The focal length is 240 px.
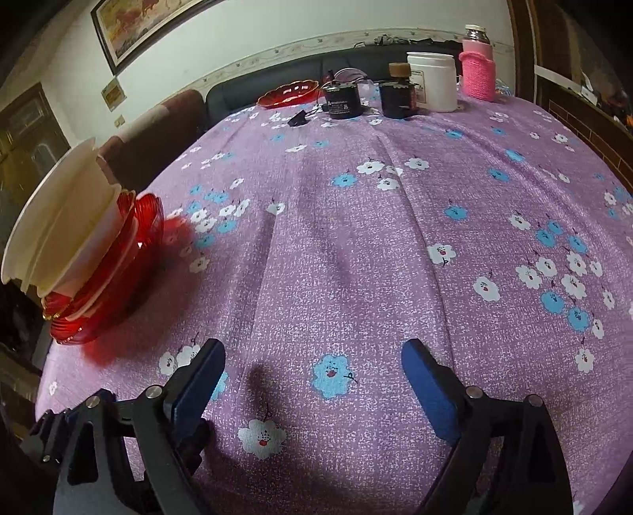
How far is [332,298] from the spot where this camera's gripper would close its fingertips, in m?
0.03

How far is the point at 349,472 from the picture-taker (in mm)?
84

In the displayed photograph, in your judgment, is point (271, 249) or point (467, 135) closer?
point (271, 249)

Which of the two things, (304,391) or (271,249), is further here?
(271,249)

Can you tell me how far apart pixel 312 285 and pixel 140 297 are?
0.570 ft

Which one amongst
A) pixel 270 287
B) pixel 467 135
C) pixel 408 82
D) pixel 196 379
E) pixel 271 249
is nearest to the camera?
pixel 196 379

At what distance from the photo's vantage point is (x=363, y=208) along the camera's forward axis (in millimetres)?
188

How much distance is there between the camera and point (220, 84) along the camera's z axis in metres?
1.19

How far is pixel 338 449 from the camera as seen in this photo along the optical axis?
93 millimetres

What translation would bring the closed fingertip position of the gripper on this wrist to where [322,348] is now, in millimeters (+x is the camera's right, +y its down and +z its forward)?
(4, 4, -1)

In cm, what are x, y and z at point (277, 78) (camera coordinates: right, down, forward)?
(-20.9, -115.2, 108.7)

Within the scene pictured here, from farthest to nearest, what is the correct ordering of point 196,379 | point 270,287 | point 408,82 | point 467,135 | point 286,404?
point 408,82, point 467,135, point 270,287, point 286,404, point 196,379

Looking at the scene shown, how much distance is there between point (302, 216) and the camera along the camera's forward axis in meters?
0.20

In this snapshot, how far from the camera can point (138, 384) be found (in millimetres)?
136

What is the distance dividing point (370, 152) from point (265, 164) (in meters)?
0.13

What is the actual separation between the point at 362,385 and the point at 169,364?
0.13 m

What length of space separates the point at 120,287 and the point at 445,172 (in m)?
0.31

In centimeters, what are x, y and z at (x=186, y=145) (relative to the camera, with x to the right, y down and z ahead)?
(-84.0, -85.0, 130.8)

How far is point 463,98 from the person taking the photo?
33.2cm

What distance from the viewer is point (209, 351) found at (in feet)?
0.32

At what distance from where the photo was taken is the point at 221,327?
0.15m

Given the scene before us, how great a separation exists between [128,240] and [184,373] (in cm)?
15.1

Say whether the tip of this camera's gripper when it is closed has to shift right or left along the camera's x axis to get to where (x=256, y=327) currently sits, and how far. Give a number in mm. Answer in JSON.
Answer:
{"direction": "left", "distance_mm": 36}

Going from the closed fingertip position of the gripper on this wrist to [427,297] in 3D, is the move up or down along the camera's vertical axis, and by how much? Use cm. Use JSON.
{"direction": "up", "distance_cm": 2.3}

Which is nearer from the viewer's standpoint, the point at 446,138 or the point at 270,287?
the point at 270,287

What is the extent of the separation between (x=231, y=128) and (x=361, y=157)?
389 mm

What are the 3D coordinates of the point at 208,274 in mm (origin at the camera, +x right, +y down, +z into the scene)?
(-85, 1, 186)
